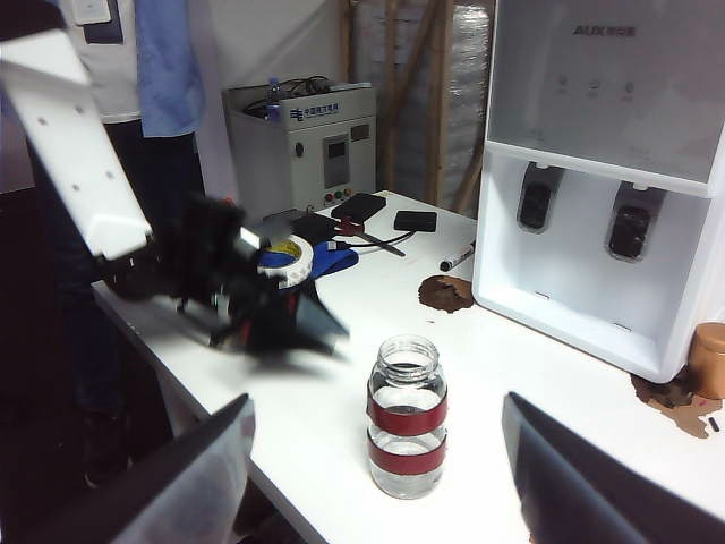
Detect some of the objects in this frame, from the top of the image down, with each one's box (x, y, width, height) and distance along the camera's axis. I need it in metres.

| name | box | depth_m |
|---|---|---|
| white water dispenser | [474, 0, 251, 382] | 0.552 |
| plastic water bottle | [266, 77, 15, 45] | 1.959 |
| black power adapter | [394, 211, 43, 21] | 0.933 |
| roll of tape | [257, 235, 57, 54] | 0.724 |
| black marker | [440, 240, 36, 32] | 0.825 |
| blue cloth | [259, 241, 100, 38] | 0.779 |
| clear glass jar | [367, 335, 80, 164] | 0.386 |

